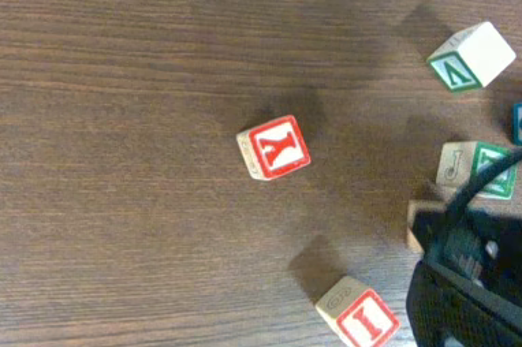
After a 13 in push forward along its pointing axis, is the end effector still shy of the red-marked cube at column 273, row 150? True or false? False
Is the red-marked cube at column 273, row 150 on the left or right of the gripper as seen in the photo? right
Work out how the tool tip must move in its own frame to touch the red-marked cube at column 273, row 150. Right by 1.8 in, down by 1.9 in, forward by 5.9 in
